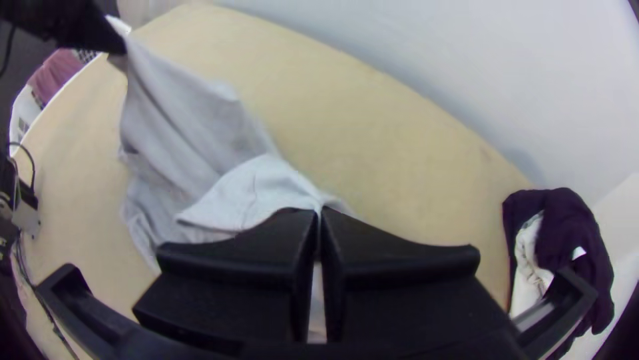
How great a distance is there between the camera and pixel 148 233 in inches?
7.45

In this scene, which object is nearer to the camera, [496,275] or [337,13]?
[496,275]

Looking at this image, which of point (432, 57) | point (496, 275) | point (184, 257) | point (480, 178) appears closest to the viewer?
point (184, 257)

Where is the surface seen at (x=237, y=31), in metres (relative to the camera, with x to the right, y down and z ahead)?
(-0.184, -0.271, 0.437)

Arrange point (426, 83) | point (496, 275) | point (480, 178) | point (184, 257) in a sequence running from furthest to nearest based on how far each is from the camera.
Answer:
point (426, 83), point (480, 178), point (496, 275), point (184, 257)

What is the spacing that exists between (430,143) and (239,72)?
353mm

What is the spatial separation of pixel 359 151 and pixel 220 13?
1.686ft

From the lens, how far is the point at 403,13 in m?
0.362

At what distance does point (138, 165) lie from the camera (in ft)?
0.717

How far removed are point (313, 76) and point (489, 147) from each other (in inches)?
15.75

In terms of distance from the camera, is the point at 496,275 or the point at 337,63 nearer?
the point at 496,275

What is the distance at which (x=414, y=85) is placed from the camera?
18.22 inches

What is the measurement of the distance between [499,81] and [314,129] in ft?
1.296

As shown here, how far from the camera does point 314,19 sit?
456mm

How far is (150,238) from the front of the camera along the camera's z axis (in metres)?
0.188

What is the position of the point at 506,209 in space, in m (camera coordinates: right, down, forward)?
(0.340, 0.104, 0.305)

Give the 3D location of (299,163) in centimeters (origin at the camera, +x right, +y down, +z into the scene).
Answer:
(-2.6, 1.4, 29.1)

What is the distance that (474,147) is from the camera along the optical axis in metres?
0.385

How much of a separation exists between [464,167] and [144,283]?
50.4cm

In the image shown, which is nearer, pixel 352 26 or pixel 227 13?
pixel 352 26

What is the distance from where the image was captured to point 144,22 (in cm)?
72.1

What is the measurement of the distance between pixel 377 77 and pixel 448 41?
17.0cm

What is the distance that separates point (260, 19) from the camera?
0.481 m
